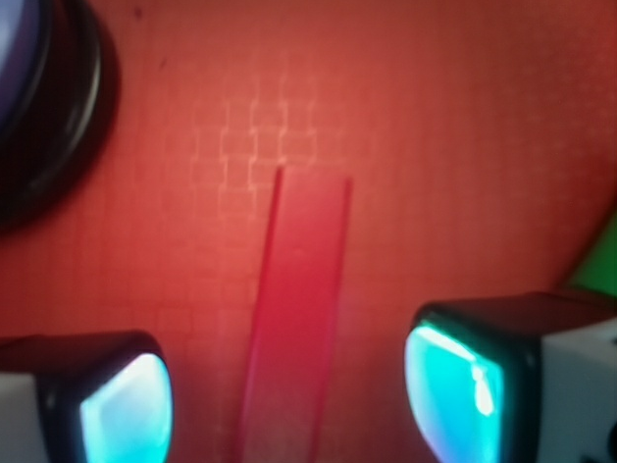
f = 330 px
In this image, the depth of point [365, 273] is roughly 8.7 centimeters.
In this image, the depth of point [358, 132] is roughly 9.3 centimeters.
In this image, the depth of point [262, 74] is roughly 9.3 centimeters.
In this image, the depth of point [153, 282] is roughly 8.3 centimeters.
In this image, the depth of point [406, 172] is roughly 9.2 centimeters.
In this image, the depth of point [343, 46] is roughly 9.6 centimeters.
